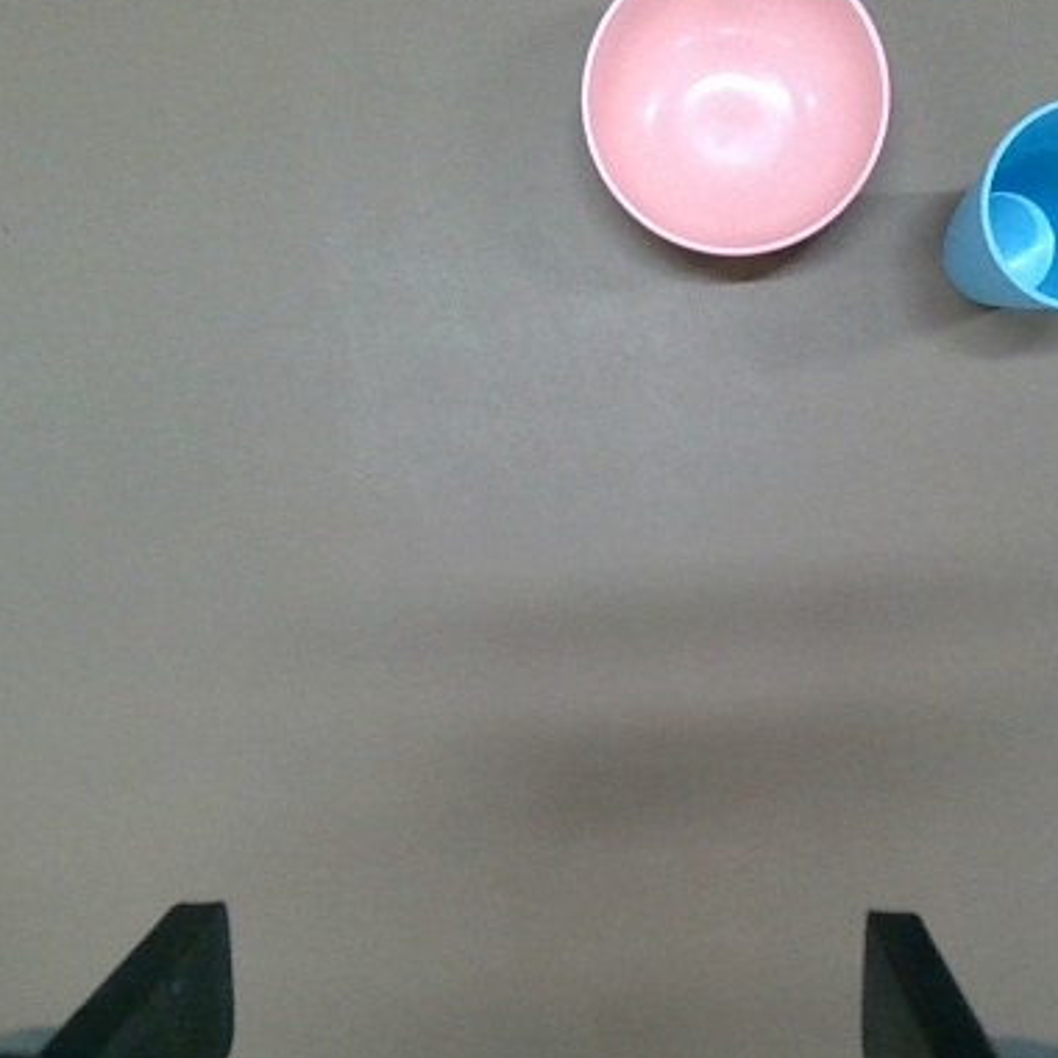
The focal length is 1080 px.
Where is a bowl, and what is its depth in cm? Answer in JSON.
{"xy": [736, 70], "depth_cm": 51.0}
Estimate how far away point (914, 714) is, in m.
0.55
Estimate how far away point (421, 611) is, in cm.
55.1
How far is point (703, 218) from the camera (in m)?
0.51
